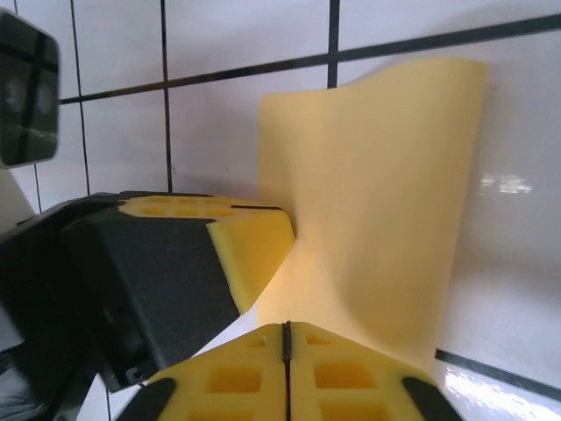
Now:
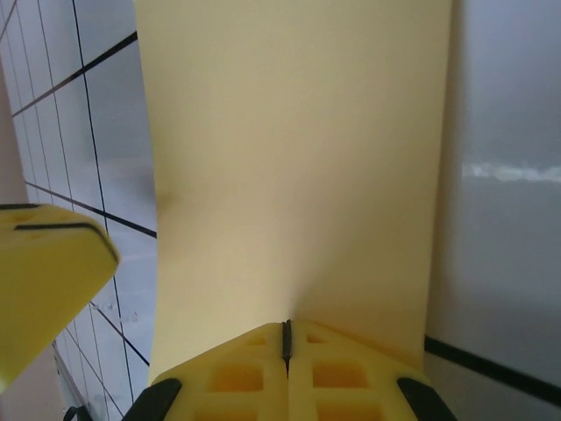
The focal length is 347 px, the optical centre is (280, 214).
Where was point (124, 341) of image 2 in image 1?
hidden
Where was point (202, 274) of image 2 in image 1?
hidden
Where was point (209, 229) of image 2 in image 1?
hidden
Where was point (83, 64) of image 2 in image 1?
[81, 94]
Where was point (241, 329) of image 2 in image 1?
hidden
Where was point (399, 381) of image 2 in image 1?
on the gripper
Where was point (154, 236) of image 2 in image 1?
hidden
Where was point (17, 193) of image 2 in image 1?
out of view
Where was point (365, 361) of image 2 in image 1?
on the gripper
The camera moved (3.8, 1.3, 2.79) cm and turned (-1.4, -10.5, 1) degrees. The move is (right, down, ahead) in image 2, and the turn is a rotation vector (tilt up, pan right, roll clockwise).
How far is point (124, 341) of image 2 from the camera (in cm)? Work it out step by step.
Match in image 1: hidden, so can't triangulate
Depth by eye ≈ 27.4 cm
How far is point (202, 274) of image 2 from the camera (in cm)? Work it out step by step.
Match in image 1: hidden, so can't triangulate
Depth by eye ≈ 14.0 cm
